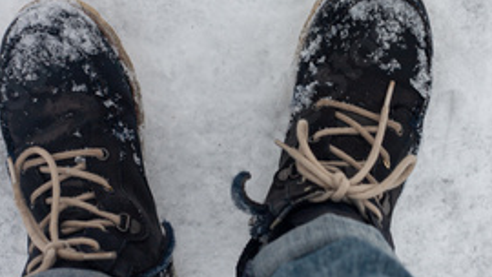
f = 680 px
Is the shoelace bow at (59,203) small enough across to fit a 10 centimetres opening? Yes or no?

yes

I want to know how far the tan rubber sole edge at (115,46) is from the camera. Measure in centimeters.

60.8

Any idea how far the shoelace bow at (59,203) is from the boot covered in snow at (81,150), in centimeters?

5.2

